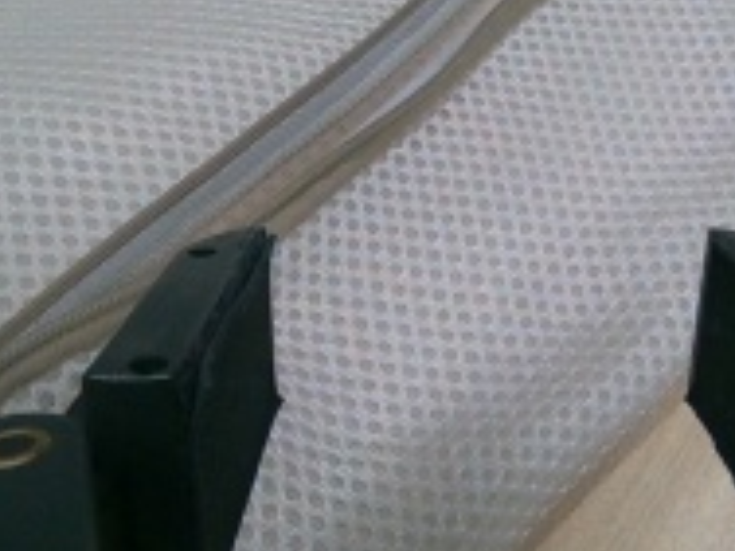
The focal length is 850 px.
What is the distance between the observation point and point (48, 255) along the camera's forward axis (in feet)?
0.512

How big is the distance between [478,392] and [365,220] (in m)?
0.041

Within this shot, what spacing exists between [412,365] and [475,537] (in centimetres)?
3.2

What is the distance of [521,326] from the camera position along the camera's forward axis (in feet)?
0.533

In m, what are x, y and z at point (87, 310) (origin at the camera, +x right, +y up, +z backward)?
(-0.048, -0.006, -0.150)

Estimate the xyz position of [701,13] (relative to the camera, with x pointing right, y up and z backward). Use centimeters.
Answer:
(8.0, 6.2, -19.7)

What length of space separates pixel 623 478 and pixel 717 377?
0.065 m

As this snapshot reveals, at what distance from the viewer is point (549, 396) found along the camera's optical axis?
0.157 m

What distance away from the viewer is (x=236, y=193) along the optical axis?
16.8 cm

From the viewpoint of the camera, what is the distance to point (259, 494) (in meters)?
0.144

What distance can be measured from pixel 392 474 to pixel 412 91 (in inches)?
3.24

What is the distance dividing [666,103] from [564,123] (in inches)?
0.97

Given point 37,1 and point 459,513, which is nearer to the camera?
point 459,513

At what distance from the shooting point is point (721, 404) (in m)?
0.093

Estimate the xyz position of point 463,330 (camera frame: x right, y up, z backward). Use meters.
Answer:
(0.018, -0.010, -0.161)

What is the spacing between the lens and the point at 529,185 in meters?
0.176

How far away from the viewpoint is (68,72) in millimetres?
177

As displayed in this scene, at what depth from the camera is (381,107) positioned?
181 mm

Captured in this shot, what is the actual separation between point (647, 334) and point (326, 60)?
8.8 cm
